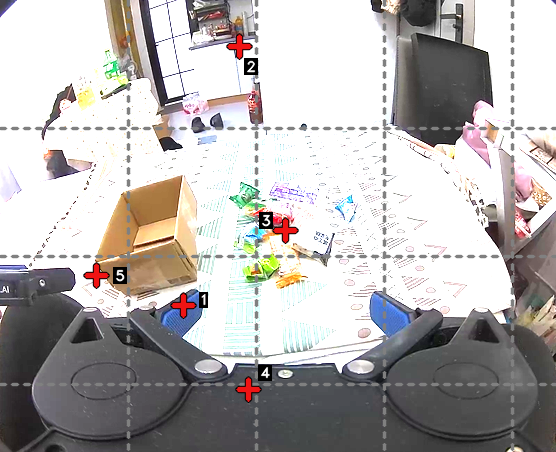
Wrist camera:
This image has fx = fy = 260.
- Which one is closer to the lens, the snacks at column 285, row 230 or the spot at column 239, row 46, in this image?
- the snacks at column 285, row 230
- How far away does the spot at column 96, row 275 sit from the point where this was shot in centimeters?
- 42.9 cm
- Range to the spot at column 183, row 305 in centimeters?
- 10.9 cm
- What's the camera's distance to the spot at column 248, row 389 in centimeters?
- 4.9 cm
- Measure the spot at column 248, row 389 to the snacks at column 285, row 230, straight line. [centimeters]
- 41.3 cm
